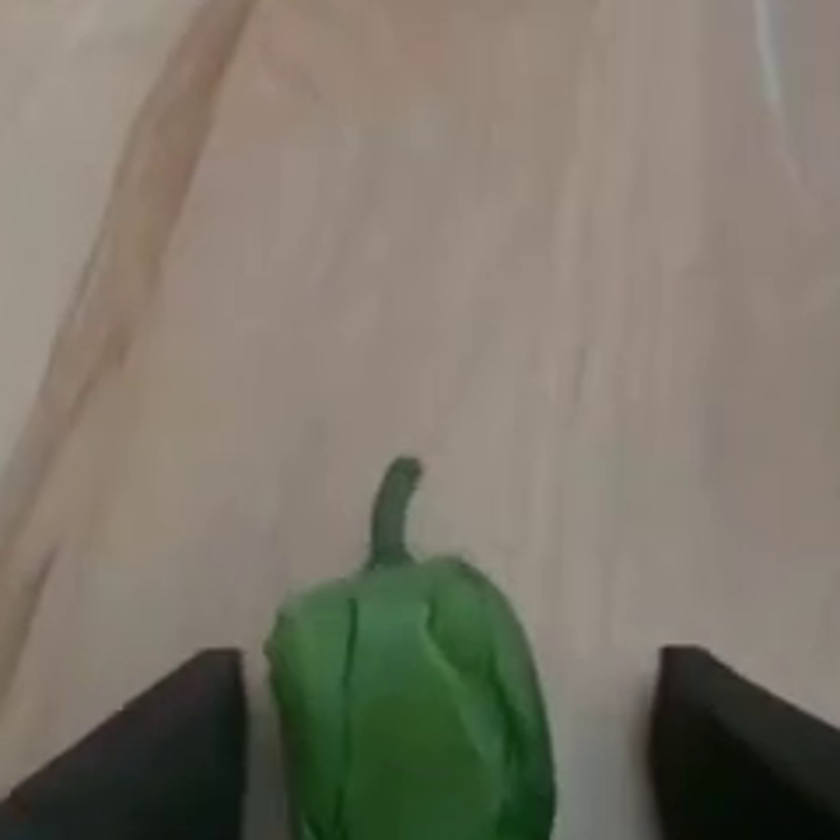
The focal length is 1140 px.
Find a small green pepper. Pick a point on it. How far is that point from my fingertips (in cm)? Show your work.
Where the fingertips would meet: at (463, 703), depth ≈ 10.9 cm
Small green pepper: at (411, 771), depth ≈ 9.3 cm
Ahead = object depth − fingertip depth = 9.3 − 10.9 = -1.6 cm
Right of the fingertips ≈ -0.6 cm
Down from the fingertips ≈ 0.3 cm
Distance = √(ahead² + right² + down²) = √((-1.6)² + (-0.6)² + 0.3²) = 1.7 cm
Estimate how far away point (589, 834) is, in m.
0.10
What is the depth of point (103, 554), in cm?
12.2
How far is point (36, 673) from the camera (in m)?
0.12
